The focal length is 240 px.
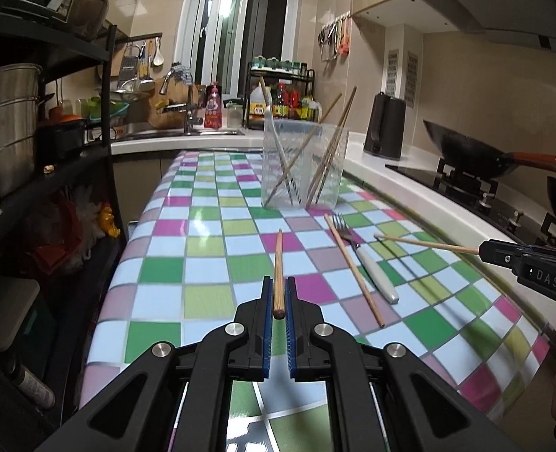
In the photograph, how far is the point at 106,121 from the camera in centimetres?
64.0

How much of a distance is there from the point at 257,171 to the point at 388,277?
44.8cm

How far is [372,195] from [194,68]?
4.671ft

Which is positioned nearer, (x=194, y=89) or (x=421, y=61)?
(x=421, y=61)

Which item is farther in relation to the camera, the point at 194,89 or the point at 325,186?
the point at 194,89

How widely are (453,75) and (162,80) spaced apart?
4.998 ft

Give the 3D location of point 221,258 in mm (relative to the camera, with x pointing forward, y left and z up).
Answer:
(274, 67, -38)

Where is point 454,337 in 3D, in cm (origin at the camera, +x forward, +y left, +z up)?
(17.0, -18.1, -11.6)

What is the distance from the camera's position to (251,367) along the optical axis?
64 mm

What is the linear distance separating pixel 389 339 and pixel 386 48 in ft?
4.357

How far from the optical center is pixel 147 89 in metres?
1.038

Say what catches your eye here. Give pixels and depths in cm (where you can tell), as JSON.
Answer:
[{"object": "chopstick", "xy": [278, 265]}, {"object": "checkered tabletop", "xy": [211, 251], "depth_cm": 28.3}]

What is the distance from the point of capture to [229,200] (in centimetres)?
43.1

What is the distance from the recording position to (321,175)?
409 millimetres

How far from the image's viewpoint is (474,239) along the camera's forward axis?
284 mm

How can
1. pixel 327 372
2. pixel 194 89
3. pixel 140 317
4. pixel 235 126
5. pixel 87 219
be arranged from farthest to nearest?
pixel 235 126 → pixel 194 89 → pixel 87 219 → pixel 140 317 → pixel 327 372

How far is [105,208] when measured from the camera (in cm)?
78.6

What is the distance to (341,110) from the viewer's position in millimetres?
1039
